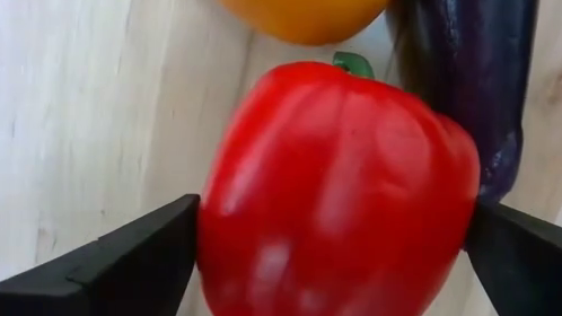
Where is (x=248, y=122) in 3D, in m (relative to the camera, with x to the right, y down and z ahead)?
(-0.008, -0.009, 0.090)

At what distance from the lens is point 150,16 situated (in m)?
0.145

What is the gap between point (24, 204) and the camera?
0.169 metres

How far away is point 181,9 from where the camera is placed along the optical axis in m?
0.143

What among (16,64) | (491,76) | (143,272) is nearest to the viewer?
(143,272)

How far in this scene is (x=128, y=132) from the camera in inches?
6.17

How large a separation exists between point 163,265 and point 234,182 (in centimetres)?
2.5

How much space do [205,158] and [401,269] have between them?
9.6cm

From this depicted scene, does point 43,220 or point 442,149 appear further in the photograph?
point 43,220

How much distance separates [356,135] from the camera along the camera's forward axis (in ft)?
0.270

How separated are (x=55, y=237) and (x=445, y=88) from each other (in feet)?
0.574

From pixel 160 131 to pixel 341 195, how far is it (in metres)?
0.099

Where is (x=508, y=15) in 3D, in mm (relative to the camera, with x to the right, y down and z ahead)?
(66, -41, 101)

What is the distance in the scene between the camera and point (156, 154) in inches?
6.22

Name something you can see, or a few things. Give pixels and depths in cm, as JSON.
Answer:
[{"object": "red pepper", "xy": [342, 165], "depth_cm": 8.2}]

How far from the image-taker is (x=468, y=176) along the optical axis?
0.298 ft

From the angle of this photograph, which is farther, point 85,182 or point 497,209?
point 85,182

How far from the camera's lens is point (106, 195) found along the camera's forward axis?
164 millimetres
